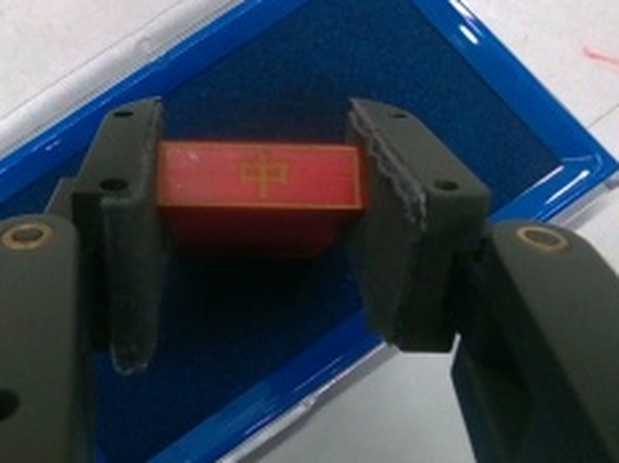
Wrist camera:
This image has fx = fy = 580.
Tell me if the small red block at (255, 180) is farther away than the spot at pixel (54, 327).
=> Yes
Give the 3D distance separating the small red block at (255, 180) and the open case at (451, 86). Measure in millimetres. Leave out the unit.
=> 61
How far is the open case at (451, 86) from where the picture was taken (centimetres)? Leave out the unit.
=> 13.8
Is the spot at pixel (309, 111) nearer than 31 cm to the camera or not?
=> Yes
